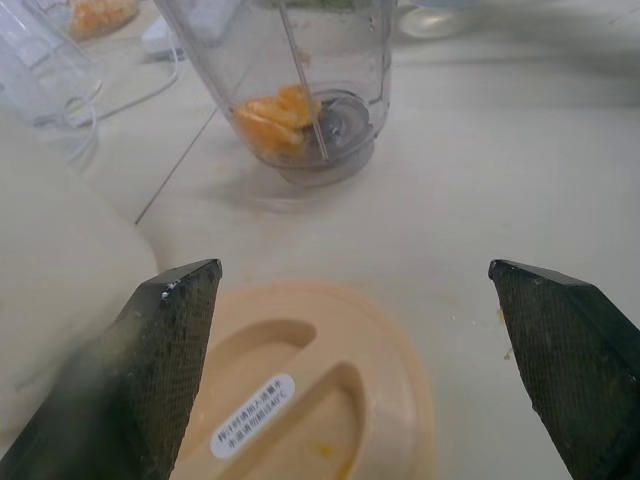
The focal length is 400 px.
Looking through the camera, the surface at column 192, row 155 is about 33.2 centimetres away.
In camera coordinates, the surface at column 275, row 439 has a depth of 15.3 centimetres.
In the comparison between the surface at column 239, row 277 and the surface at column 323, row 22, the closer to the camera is the surface at column 323, row 22.
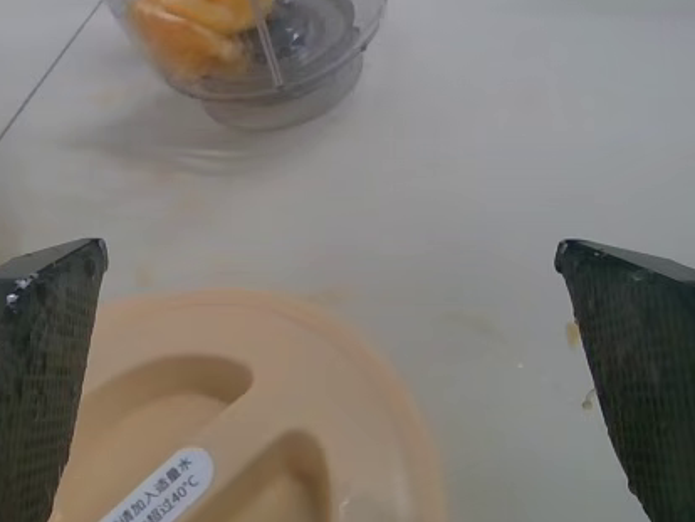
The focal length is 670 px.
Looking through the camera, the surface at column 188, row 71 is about 23.8 centimetres away.
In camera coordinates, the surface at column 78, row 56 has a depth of 32.0 centimetres.
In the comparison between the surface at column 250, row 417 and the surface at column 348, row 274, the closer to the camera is the surface at column 250, row 417.
